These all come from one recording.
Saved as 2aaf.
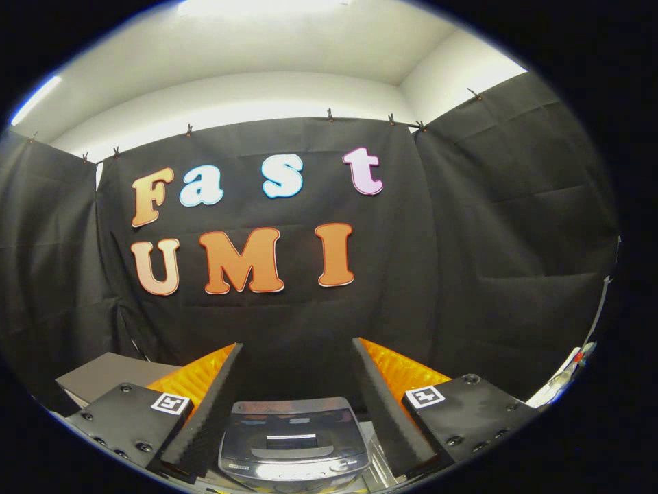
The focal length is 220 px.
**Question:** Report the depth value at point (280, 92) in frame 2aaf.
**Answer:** About 1.086 m.

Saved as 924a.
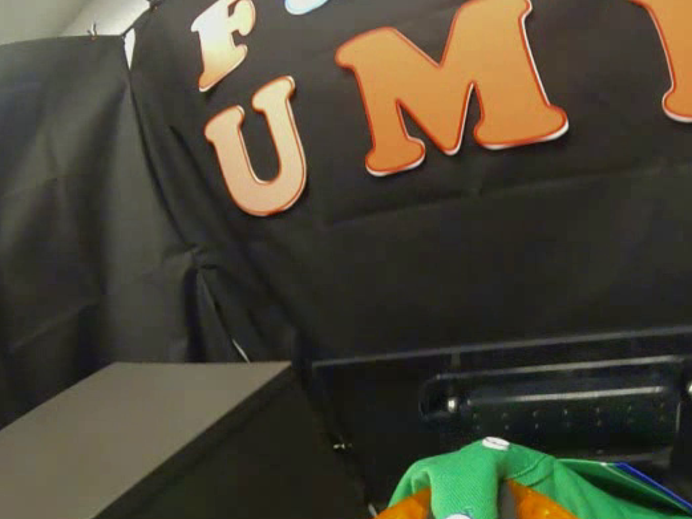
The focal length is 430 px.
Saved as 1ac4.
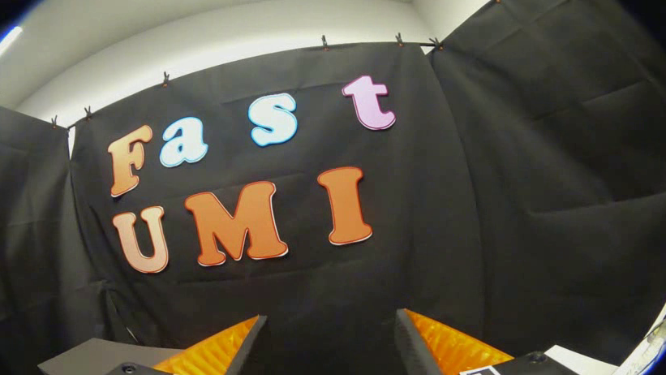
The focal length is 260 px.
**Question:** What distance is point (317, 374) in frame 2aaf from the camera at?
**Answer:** About 0.950 m.

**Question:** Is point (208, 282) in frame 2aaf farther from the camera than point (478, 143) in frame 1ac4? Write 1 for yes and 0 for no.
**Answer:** 0

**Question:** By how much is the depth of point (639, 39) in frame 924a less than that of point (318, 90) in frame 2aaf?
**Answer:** 0.653 m.

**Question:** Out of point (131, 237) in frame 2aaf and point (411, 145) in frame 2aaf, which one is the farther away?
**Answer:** Point (411, 145) in frame 2aaf.

